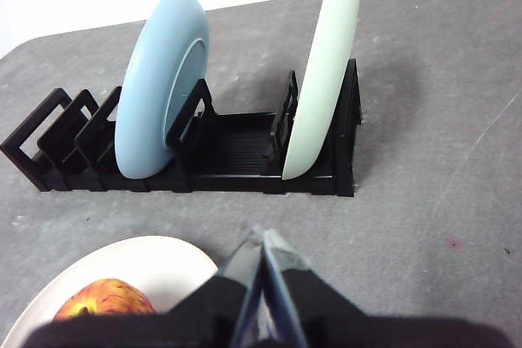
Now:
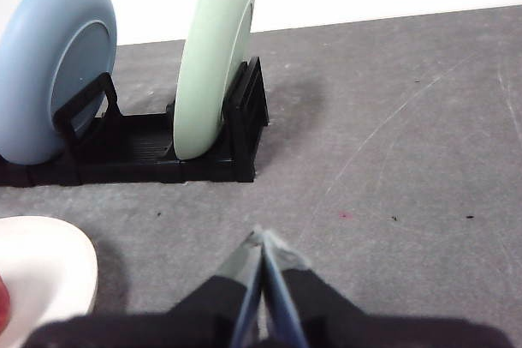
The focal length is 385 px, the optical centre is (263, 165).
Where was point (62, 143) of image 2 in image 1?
[172, 155]
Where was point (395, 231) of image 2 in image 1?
[509, 266]
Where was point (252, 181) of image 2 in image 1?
[352, 195]
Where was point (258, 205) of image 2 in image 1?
[362, 225]
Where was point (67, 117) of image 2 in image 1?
[176, 136]
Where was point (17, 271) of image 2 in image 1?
[154, 286]
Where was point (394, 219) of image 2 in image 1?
[506, 251]
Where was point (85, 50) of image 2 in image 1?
[187, 71]
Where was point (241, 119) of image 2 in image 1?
[346, 145]
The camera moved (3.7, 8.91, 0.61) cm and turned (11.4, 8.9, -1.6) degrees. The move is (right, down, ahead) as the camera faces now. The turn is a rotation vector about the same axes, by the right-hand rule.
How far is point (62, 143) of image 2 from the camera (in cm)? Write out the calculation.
Match in image 1: (172, 155)
Lens distortion: small
Without the rotation = (172, 155) rotated by (-11.4, -8.9, 1.6) degrees = (103, 230)
Shift in y = 230 - 143 = 87 px
Pixels from centre = 230 - 165 = 65 px
Depth = (focal length · move down - pixels from centre · move ahead) / shift = (385 · 8.91 - 65 · 0.61) / 87 = (3430.35 - 39.65) / 87 = 3390.7 / 87 = 39.0 cm
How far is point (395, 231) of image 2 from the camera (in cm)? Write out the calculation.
Match in image 1: (509, 266)
Lens distortion: small
Without the rotation = (509, 266) rotated by (-11.4, -8.9, 1.6) degrees = (442, 347)
Shift in y = 347 - 231 = 116 px
Pixels from centre = 347 - 165 = 182 px
Depth = (focal length · move down - pixels from centre · move ahead) / shift = (385 · 8.91 - 182 · 0.61) / 116 = (3430.35 - 111.02) / 116 = 3319.33 / 116 = 28.6 cm
